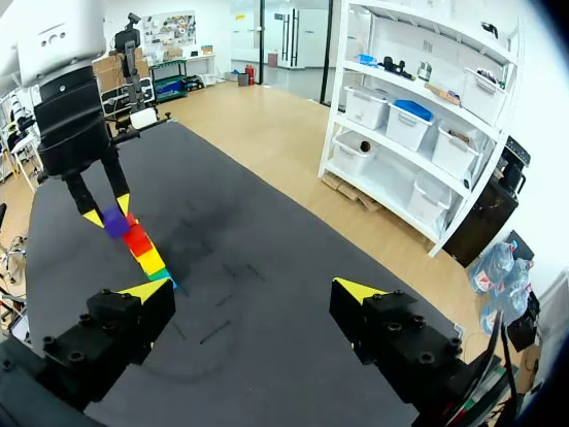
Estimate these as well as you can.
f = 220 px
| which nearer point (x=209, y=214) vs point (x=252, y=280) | point (x=252, y=280) |
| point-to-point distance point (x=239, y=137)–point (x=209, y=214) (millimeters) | 1864 |
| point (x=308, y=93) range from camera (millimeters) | 3149 |
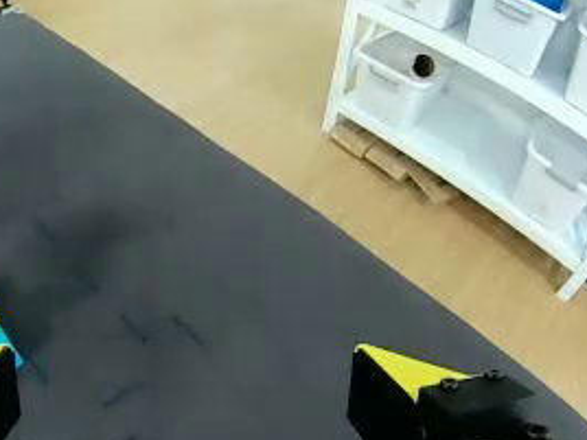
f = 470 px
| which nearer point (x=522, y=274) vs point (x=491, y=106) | point (x=522, y=274) |
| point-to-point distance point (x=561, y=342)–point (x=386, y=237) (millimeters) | 687 |
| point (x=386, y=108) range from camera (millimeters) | 1564 |
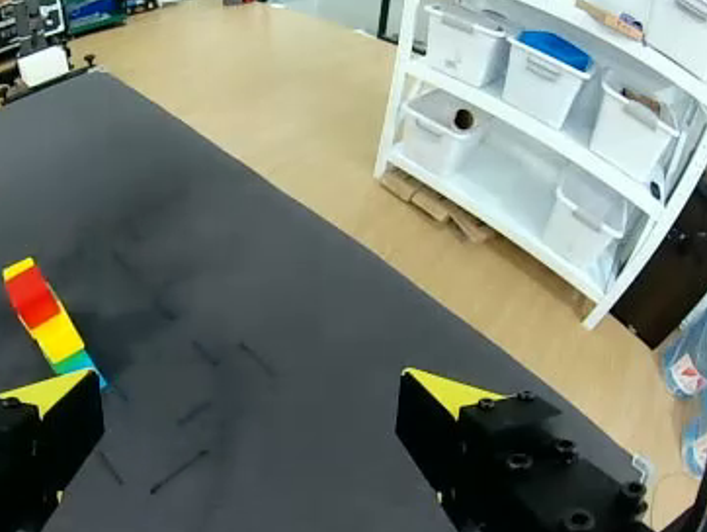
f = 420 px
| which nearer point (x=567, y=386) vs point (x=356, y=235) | point (x=567, y=386) |
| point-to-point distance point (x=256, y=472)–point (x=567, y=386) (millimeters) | 1250 |
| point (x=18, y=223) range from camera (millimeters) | 397 |
